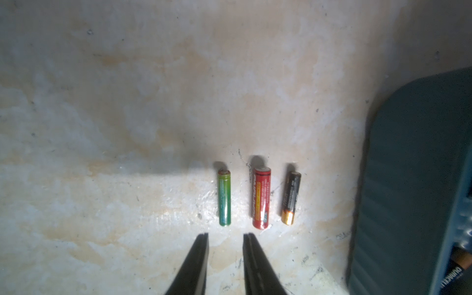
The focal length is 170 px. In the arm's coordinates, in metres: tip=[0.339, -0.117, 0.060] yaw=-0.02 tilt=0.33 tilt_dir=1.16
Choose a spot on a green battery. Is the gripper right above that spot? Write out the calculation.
Green battery: pixel (223, 173)
Where the gripper would land: (224, 207)
Error right in the picture ~ 0.000 m
Error up in the picture ~ 0.026 m
Picture right, in the arm's axes = (cos(yaw), sin(yaw)) = (cos(-0.02), sin(-0.02)) = (1.000, -0.020)
Picture up, in the arm's axes = (-sin(yaw), cos(yaw)) = (0.020, 1.000)
Move = error right * picture right + error up * picture up = 0.000 * (1.000, -0.020) + 0.026 * (0.020, 1.000) = (0.001, 0.026) m
New position = tip + move = (0.339, -0.117) + (0.001, 0.026) = (0.340, -0.091) m
Length of the move = sqrt(0.001**2 + 0.026**2) = 0.026 m
Lined up (within 0.02 m)? 0.026 >= 0.02, so no
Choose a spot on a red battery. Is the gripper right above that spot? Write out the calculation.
Red battery: pixel (261, 183)
Where the gripper would land: (224, 207)
Error right in the picture ~ 0.029 m
Error up in the picture ~ 0.019 m
Picture right, in the arm's axes = (cos(yaw), sin(yaw)) = (cos(-0.02), sin(-0.02)) = (1.000, -0.020)
Picture up, in the arm's axes = (-sin(yaw), cos(yaw)) = (0.020, 1.000)
Move = error right * picture right + error up * picture up = 0.029 * (1.000, -0.020) + 0.019 * (0.020, 1.000) = (0.029, 0.018) m
New position = tip + move = (0.339, -0.117) + (0.029, 0.018) = (0.368, -0.099) m
Length of the move = sqrt(0.029**2 + 0.018**2) = 0.034 m
Lined up (within 0.02 m)? 0.034 >= 0.02, so no
